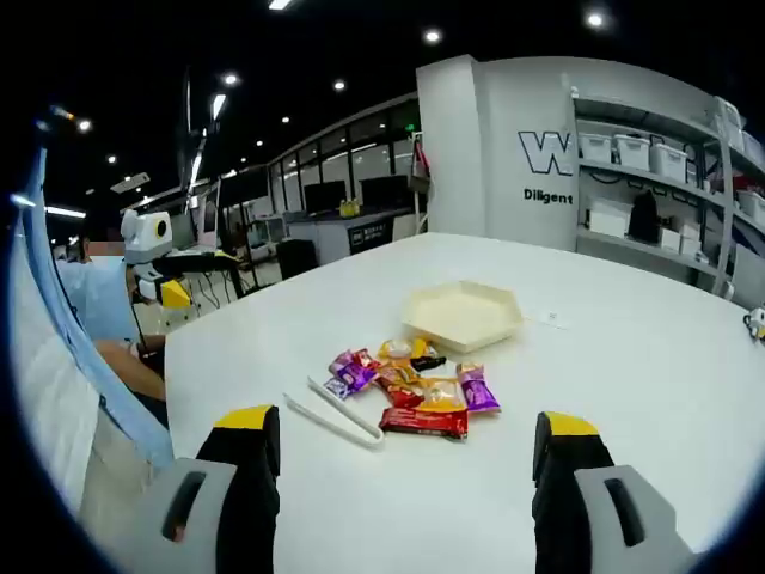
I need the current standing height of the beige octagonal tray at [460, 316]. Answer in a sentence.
I'd say 33mm.
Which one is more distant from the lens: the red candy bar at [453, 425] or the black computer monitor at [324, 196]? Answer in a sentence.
That would be the black computer monitor.
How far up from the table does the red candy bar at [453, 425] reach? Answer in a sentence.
It stands 15mm high.
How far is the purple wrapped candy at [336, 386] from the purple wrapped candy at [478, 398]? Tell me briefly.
Just about 175mm.
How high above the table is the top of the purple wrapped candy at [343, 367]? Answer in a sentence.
It reaches 21mm.
